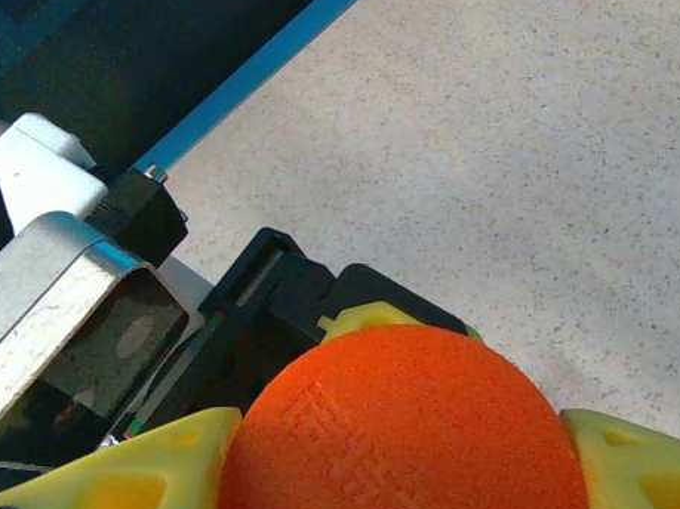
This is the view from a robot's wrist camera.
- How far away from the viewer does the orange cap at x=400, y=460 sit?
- It's 3.0 inches away.
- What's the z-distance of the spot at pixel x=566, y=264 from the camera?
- Roughly 16.4 inches.
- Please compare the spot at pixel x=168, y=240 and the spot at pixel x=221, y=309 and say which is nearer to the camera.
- The spot at pixel x=168, y=240 is closer.
